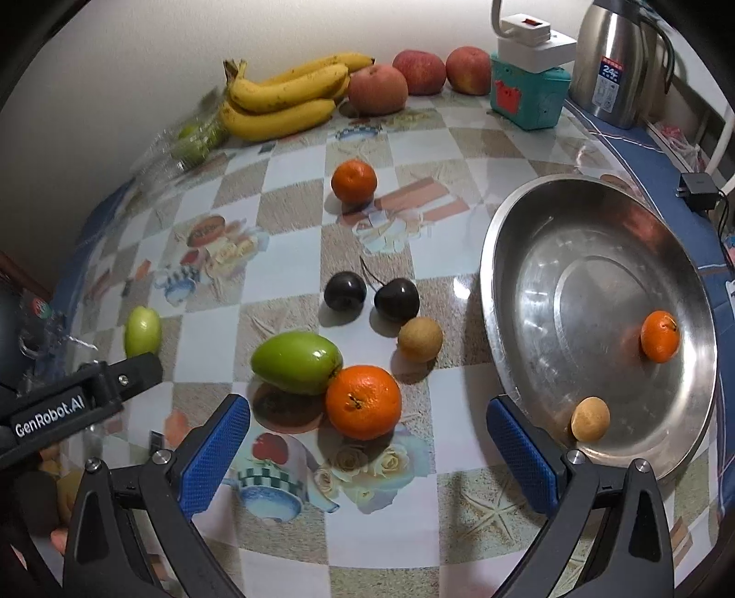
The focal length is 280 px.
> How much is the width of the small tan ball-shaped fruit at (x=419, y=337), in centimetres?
Around 2.5 centimetres.
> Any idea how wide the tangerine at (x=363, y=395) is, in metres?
Around 0.038 metres.
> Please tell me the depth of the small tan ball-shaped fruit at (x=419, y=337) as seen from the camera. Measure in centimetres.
Around 14.8 centimetres.
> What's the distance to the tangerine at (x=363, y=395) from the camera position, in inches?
Around 5.2 inches.
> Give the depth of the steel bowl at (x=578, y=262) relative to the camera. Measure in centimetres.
Around 16.8 centimetres.
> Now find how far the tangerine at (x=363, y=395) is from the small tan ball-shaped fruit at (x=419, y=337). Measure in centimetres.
Around 4.3 centimetres.
